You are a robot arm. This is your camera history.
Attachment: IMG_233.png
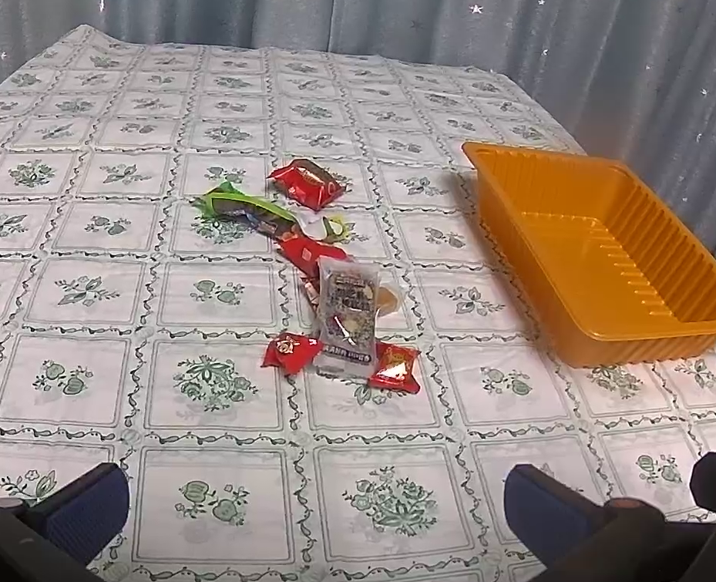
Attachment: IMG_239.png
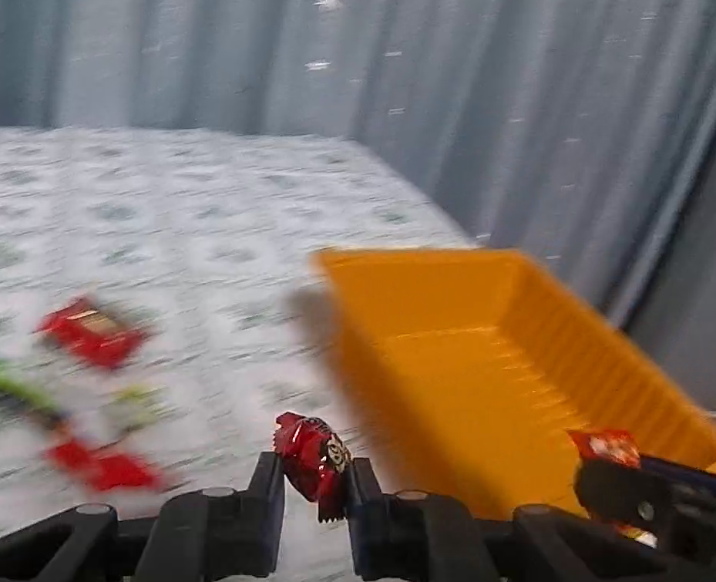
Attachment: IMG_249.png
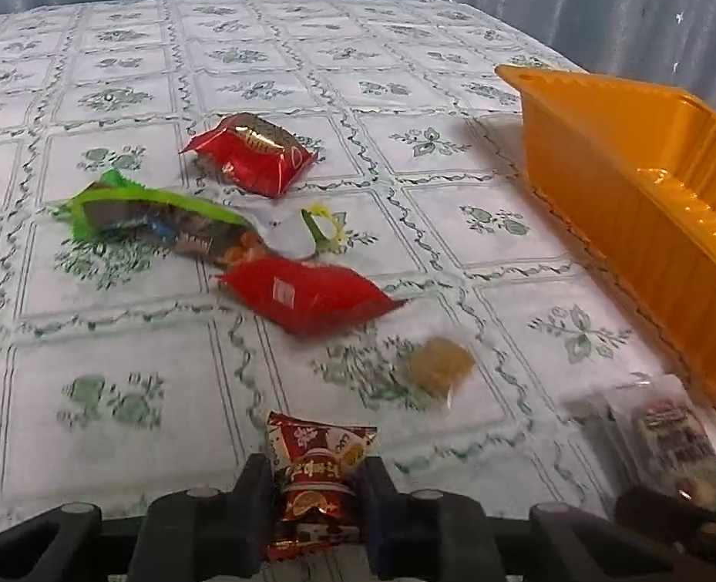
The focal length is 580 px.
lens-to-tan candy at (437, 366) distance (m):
0.214
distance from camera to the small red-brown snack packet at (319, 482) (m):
0.132
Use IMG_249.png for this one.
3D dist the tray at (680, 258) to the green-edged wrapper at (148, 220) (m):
0.239
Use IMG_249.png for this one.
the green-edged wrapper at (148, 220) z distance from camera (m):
0.238
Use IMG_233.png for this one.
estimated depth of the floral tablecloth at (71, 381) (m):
0.337
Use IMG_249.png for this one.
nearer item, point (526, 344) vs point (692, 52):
point (526, 344)
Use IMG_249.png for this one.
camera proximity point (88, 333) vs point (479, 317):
point (88, 333)
